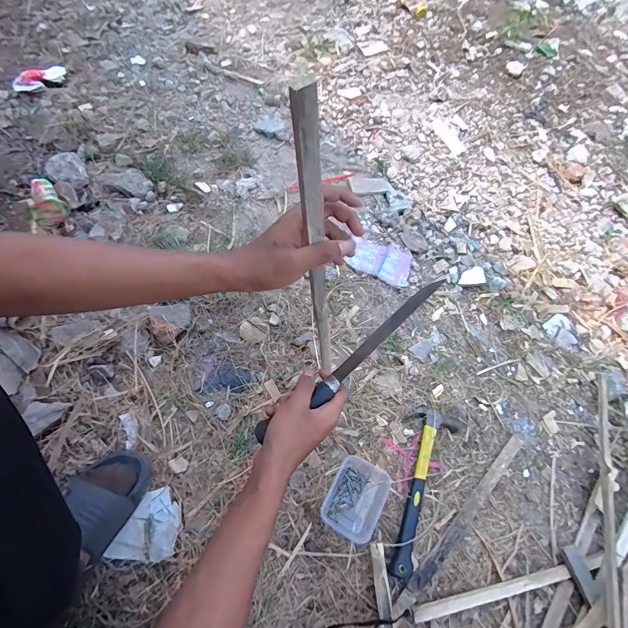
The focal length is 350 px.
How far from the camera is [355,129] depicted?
3.313ft

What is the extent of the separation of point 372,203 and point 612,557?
0.814m

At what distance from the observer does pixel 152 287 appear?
320 mm

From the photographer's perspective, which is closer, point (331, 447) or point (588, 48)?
point (331, 447)

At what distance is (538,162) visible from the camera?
97.9 cm

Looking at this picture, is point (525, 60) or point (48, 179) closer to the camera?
point (48, 179)

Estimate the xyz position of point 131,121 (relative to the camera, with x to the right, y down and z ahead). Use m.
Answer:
(-0.502, -0.528, 0.950)

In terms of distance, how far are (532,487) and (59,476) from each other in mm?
796

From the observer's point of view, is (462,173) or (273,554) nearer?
(273,554)

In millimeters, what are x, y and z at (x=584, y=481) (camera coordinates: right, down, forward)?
(491, 304, 628)

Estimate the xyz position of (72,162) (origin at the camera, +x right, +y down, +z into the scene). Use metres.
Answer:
(-0.564, -0.356, 0.810)

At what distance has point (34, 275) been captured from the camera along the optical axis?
0.270 metres

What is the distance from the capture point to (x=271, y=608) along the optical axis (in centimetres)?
49.6

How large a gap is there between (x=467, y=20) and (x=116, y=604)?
6.028ft

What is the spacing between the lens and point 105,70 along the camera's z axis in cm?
106.1

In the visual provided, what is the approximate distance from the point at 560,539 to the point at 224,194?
37.61 inches

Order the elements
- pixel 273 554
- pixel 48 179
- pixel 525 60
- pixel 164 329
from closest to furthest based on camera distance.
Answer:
pixel 273 554, pixel 164 329, pixel 48 179, pixel 525 60

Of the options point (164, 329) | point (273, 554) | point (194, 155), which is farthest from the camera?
point (194, 155)

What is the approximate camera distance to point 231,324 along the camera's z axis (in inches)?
27.74

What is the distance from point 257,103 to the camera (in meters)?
1.026

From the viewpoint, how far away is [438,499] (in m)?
0.572

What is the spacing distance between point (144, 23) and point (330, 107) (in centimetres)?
74.1

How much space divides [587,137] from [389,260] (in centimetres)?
76.5
